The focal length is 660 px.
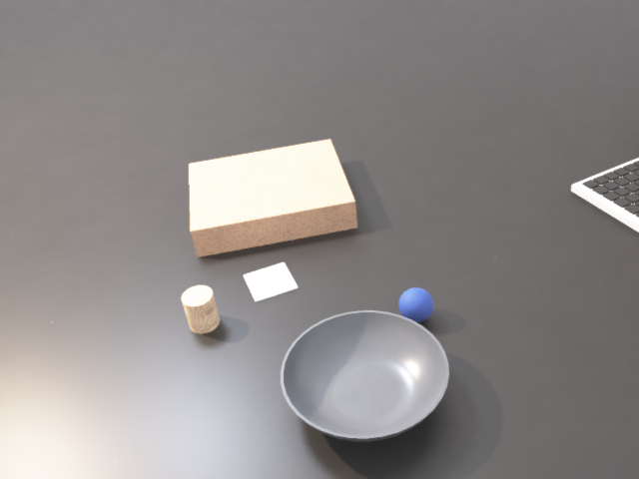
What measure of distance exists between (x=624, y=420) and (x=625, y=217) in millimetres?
331

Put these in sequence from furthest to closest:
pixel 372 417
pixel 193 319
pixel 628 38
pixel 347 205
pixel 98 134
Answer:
pixel 628 38 → pixel 98 134 → pixel 347 205 → pixel 193 319 → pixel 372 417

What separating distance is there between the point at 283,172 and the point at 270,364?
13.62 inches

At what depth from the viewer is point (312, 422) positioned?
0.638 metres

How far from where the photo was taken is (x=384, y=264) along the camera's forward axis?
0.863 m

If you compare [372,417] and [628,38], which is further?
[628,38]

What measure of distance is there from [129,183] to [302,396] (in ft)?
1.906

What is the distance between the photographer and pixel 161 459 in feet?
2.151

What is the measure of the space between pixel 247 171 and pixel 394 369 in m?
0.426

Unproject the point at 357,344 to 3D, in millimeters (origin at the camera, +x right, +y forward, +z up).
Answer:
(43, 735, -117)

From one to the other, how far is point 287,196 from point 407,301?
27.0cm

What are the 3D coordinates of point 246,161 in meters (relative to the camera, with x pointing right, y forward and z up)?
(-0.114, 1.029, 0.122)

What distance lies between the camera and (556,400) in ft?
2.176

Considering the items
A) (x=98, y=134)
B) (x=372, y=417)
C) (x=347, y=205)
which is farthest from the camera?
(x=98, y=134)

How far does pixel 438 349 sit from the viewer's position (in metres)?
0.682

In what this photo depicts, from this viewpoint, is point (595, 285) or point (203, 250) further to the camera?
point (203, 250)

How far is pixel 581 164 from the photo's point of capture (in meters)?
1.008

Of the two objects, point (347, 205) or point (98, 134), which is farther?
point (98, 134)

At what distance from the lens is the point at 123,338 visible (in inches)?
31.56

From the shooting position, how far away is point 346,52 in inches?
58.06

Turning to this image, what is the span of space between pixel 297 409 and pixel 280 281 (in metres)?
0.241

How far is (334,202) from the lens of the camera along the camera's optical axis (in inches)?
35.84

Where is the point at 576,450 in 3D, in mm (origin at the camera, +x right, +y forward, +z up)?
(240, 616, -197)
